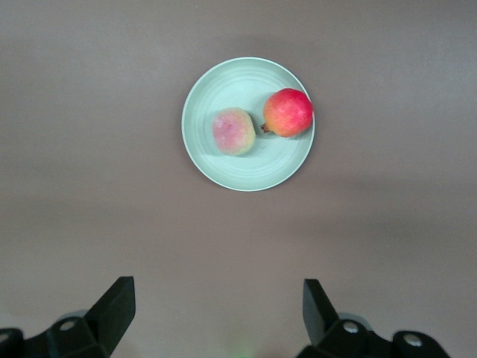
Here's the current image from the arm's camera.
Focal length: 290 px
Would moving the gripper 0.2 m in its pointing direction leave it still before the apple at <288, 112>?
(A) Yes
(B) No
A
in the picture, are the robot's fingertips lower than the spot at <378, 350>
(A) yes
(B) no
B
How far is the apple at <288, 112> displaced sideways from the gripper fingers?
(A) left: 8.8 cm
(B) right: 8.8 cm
B
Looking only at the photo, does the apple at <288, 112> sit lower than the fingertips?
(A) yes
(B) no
B
